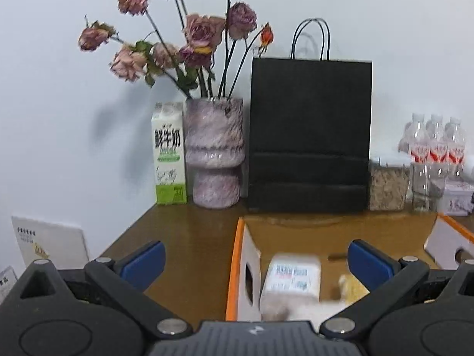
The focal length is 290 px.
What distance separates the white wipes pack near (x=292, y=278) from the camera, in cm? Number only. 31.4
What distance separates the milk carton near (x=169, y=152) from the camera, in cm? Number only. 64.0
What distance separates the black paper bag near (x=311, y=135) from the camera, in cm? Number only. 59.5
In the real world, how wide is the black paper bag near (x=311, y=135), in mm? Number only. 260
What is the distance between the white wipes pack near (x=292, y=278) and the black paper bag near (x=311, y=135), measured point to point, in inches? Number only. 13.8
